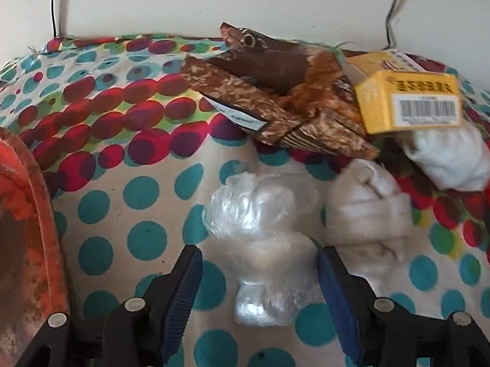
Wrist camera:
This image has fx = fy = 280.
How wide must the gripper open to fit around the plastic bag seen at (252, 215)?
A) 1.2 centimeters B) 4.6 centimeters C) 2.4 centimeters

B)

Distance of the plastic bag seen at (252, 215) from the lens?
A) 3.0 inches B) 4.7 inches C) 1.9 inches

B)

